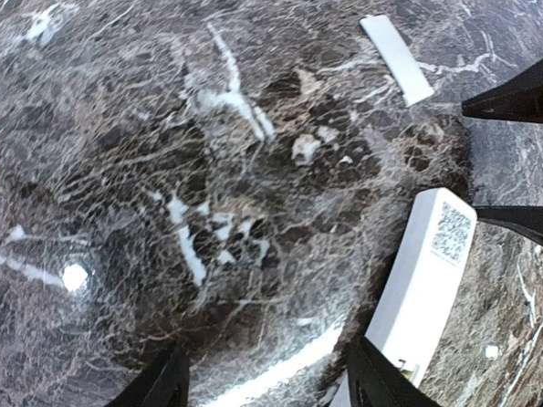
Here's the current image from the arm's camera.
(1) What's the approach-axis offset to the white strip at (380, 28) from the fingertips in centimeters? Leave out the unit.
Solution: 13.7
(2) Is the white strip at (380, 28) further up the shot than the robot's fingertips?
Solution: yes
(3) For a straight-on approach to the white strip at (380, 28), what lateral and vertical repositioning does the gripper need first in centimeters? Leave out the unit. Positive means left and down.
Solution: (-7.2, -11.1)
